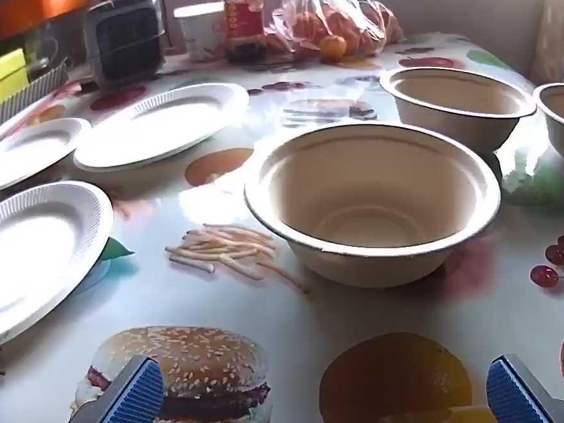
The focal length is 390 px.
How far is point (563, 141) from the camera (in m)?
0.26
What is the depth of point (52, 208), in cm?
26.2
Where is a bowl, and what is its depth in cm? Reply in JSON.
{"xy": [374, 205], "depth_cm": 24.7}
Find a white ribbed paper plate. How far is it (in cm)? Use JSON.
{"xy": [171, 121], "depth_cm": 35.5}
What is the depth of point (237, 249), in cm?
22.4
